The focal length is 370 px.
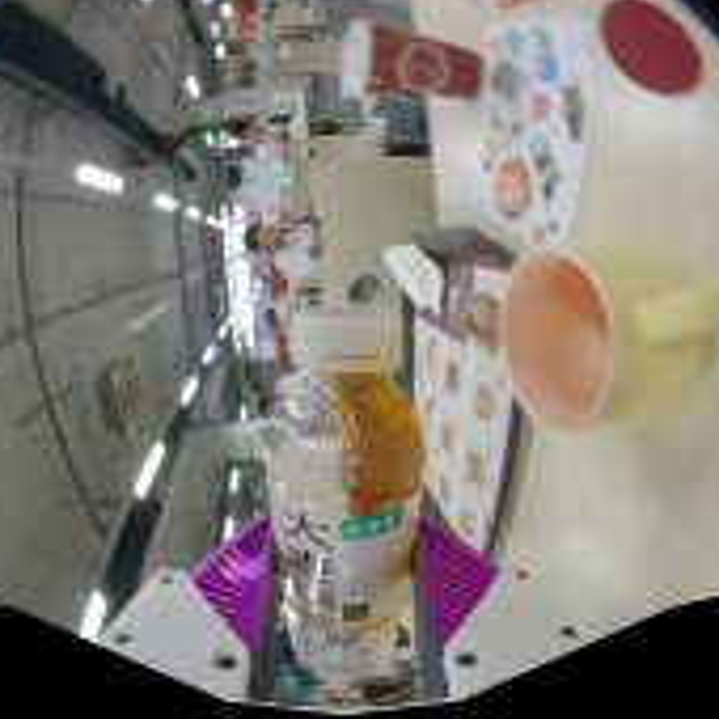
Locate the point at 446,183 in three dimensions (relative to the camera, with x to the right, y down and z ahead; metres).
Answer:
(0.105, -0.212, 0.401)

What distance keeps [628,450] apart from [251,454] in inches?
304.39

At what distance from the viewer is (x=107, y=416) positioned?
3.654 m

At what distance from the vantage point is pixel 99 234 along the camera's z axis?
13.412 ft

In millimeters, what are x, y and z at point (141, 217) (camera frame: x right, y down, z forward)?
(-3838, -2600, 5411)

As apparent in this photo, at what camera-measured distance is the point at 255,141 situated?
2.458 metres

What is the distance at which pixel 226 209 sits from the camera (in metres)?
6.924

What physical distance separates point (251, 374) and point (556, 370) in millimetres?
7956

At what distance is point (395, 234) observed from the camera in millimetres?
692

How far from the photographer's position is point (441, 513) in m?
0.512

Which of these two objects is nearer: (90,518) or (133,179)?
(90,518)

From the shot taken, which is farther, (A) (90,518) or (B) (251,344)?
(B) (251,344)

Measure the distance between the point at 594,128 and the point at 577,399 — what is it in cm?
18.0

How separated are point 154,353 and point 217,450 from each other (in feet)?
8.108

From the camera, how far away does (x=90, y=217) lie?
3807mm

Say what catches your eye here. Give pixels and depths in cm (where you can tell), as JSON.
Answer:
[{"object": "red cup", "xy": [412, 65]}, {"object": "clear plastic bottle", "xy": [344, 458]}, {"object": "white table", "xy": [653, 501]}, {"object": "peach-coloured mug", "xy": [581, 332], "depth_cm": 19.0}, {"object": "small box", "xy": [441, 281], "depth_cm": 43.1}]

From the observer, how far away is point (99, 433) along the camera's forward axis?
3921mm

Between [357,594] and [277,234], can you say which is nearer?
[357,594]
